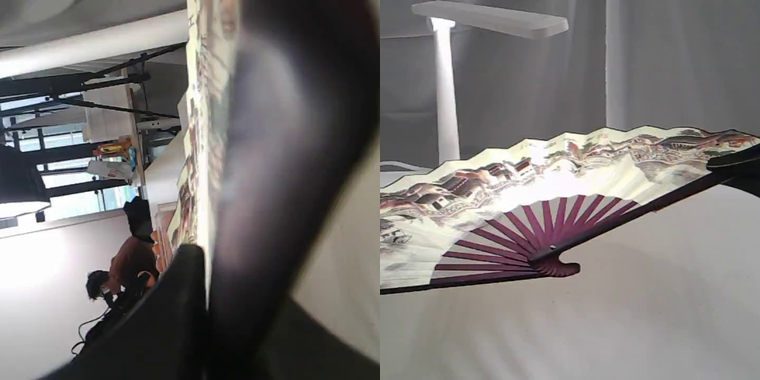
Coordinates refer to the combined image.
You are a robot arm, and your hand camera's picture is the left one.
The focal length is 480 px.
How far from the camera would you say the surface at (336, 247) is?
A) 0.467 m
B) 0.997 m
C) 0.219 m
A
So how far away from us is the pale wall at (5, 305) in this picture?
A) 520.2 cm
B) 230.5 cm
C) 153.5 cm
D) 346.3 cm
D
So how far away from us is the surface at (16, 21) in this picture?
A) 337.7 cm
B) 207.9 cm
B
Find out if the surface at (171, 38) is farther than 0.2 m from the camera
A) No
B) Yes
B
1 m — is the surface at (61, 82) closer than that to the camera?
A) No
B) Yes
A
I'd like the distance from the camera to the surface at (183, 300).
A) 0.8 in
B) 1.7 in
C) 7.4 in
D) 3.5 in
D
